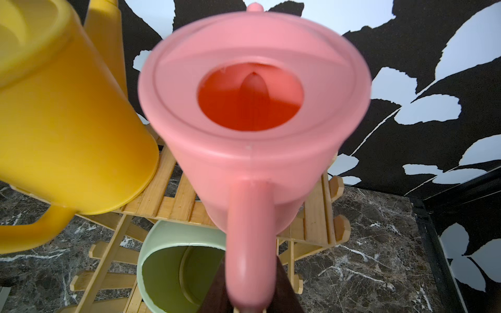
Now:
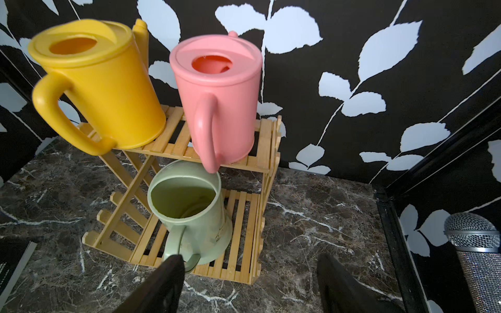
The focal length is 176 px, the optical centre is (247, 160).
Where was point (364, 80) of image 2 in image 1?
[440, 78]
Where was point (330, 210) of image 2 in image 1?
[363, 232]
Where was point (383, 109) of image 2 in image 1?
[455, 117]
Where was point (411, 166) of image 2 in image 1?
[466, 180]
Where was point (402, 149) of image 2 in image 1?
[461, 163]
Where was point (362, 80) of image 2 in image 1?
[437, 78]
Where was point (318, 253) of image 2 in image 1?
[353, 291]
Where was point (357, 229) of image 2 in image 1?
[396, 257]
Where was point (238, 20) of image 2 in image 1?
out of view
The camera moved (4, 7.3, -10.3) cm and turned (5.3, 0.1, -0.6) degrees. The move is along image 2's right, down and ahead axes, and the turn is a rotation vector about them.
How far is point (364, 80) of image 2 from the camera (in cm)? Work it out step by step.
In image 1: (440, 78)
Lens distortion: small, but non-square pixels can throw off triangulation
Depth ≈ 37.0 cm
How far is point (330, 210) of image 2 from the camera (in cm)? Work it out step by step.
In image 1: (363, 232)
Lens distortion: small
Corrected for the turn = (363, 232) rotated by (-5.3, -0.1, 0.6) degrees = (367, 253)
Shift in y = 253 − 210 = 43 px
Pixels from centre = 253 − 160 = 93 px
Depth = (focal length × move down − pixels from centre × move ahead) ÷ shift = (176 × 7.3 − 93 × (-10.3)) ÷ 43 = (1284.8 − (-957.9)) ÷ 43 = 2242.7 ÷ 43 = 52.2 cm
